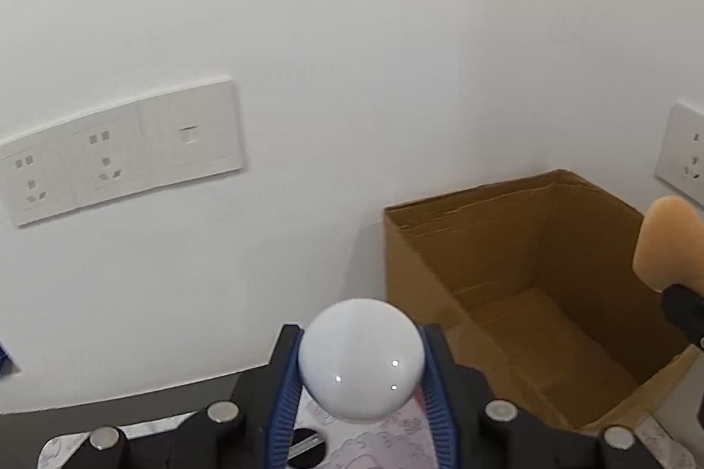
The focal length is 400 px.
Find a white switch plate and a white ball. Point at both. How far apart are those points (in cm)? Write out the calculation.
White switch plate: at (699, 148), depth ≈ 28.8 cm
White ball: at (360, 354), depth ≈ 9.9 cm
Gap in the image plane ≈ 35.4 cm
Depth gap = 28.8 - 9.9 = 18.9 cm
Total distance = √(gap in the image plane² + depth gap²) = √(35.4² + 18.9²) = 40.1 cm
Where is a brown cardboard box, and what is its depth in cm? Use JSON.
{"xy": [528, 281], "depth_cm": 59.1}
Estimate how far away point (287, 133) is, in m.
0.367
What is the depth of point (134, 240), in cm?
36.0
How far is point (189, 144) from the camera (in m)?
0.332
